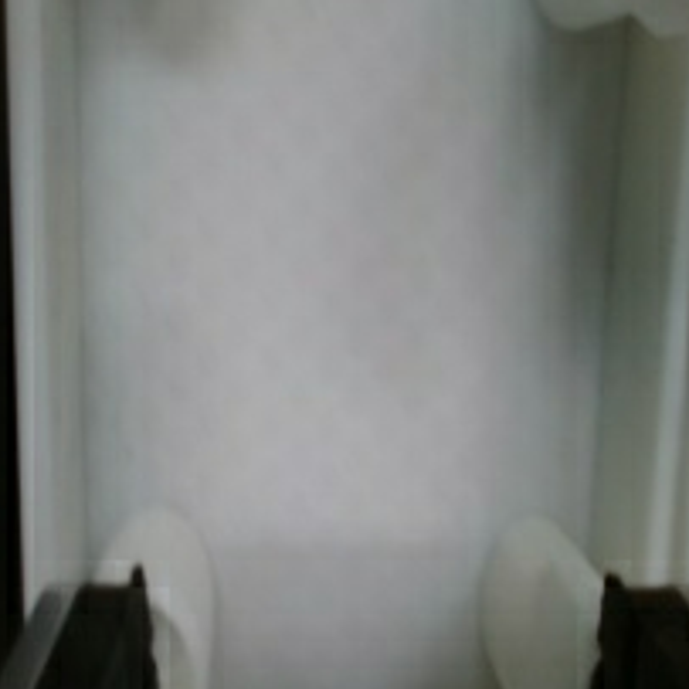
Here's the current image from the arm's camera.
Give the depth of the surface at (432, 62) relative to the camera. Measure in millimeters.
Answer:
150 millimeters
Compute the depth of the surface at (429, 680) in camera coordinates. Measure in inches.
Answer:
6.7 inches
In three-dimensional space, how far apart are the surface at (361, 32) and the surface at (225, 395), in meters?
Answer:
0.068 meters
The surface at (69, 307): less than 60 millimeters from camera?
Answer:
no
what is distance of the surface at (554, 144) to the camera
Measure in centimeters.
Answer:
15.7 centimeters
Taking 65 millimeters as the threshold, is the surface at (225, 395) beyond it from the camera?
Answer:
yes
